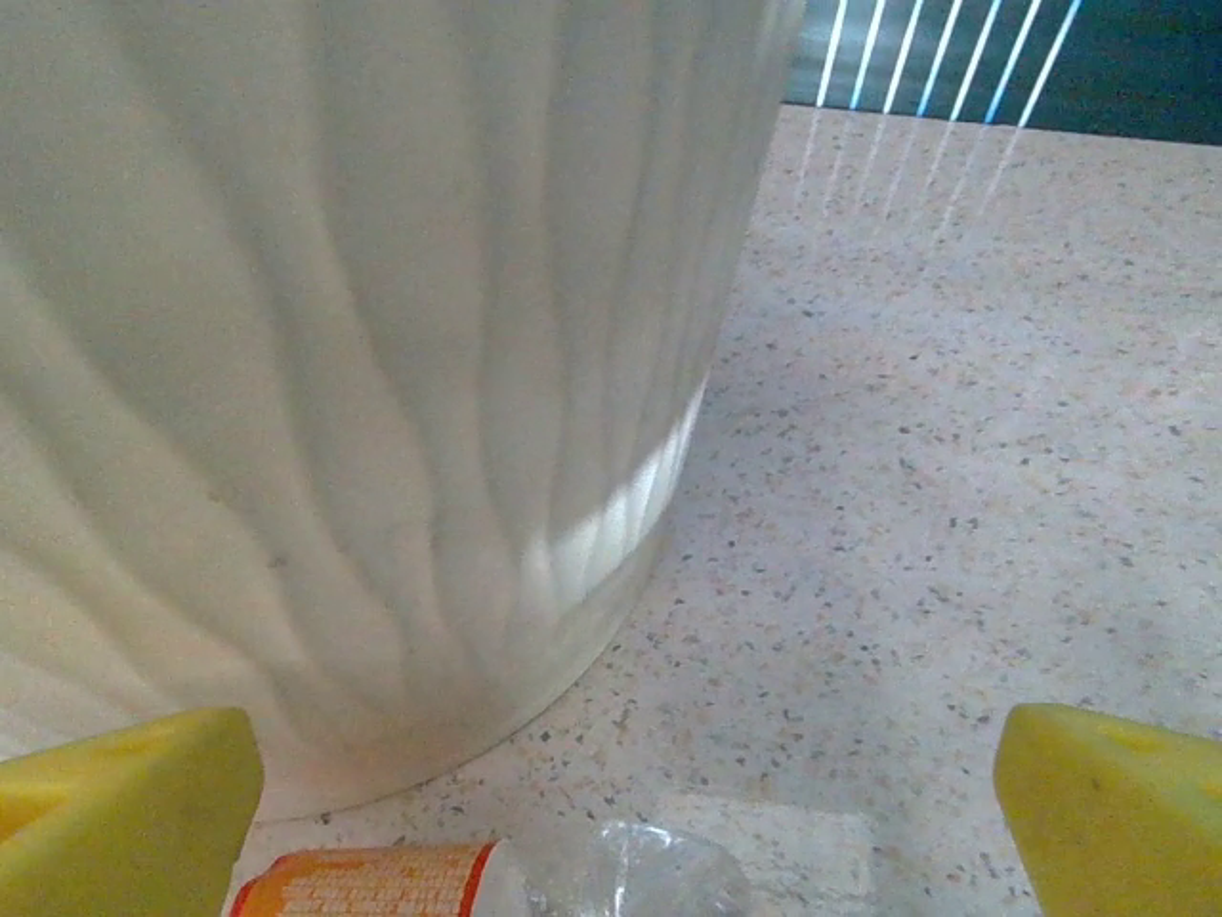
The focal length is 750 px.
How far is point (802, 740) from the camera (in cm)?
19.0
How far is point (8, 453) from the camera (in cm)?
6.3
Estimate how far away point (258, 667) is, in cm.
10.7
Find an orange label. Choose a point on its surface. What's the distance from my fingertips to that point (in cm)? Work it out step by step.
Where the fingertips would meet: pixel (624, 743), depth ≈ 9.3 cm
Orange label: pixel (388, 879), depth ≈ 12.7 cm
Forward = object depth - fingertip depth = 12.7 - 9.3 = 3.4 cm
Right of the fingertips ≈ -4.0 cm
Down from the fingertips ≈ 3.6 cm
Straight-line distance = √(forward² + right² + down²) = √(3.4² + (-4.0)² + 3.6²) = 6.4 cm
